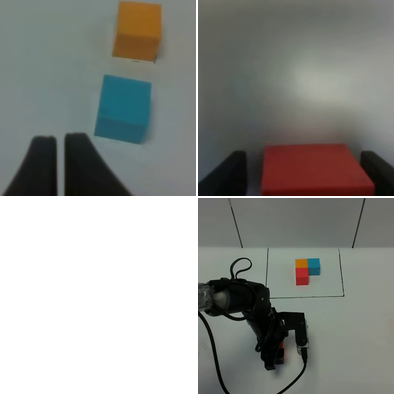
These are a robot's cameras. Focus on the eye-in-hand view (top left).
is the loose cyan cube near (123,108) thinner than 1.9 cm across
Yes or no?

No

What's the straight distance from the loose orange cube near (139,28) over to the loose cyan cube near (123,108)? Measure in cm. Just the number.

8.4

